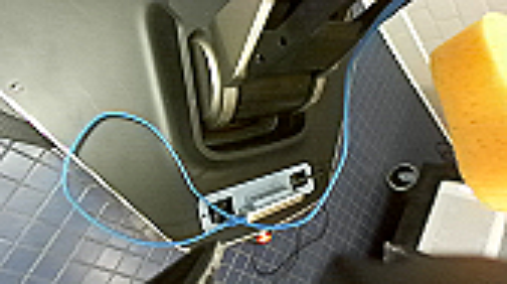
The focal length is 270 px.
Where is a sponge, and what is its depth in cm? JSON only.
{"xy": [469, 58], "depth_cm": 29.2}
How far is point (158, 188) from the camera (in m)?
0.35
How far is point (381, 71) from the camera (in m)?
1.20
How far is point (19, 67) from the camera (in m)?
0.28
